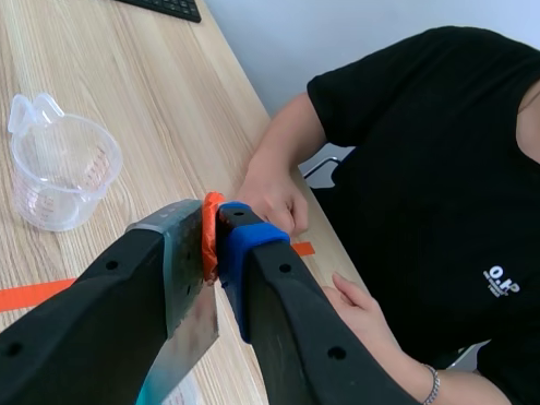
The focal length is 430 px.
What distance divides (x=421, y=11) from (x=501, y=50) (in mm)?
323

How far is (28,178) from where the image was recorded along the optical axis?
342 mm

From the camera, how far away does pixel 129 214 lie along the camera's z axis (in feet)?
1.560

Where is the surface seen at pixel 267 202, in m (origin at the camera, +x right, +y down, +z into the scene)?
(-0.003, 0.000, 0.515)

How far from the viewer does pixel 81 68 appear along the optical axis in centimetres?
56.9

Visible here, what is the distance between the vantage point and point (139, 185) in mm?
508

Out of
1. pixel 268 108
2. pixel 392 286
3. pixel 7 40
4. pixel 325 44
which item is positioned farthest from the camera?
pixel 268 108

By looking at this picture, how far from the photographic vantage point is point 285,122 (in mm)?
664

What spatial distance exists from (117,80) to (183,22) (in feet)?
0.831

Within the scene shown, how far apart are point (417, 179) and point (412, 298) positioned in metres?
0.170

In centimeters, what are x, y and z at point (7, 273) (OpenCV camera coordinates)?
(-23.5, 6.3, 36.8)

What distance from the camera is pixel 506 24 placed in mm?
801

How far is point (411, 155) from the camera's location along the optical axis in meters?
0.594

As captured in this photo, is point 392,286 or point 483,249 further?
point 392,286

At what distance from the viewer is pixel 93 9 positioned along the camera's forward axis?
658 mm

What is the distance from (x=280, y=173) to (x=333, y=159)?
16.46 inches

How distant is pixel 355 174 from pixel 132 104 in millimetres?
350

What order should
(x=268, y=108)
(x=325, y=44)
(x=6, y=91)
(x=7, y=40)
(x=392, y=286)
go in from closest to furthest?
1. (x=6, y=91)
2. (x=7, y=40)
3. (x=392, y=286)
4. (x=325, y=44)
5. (x=268, y=108)

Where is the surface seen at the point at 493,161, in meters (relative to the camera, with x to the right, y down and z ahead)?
(0.272, -0.050, 0.529)

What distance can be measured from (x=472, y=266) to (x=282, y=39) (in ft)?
2.029

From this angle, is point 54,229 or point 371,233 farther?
point 371,233

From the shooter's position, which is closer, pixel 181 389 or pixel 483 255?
pixel 181 389

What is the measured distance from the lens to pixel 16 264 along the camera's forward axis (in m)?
0.376
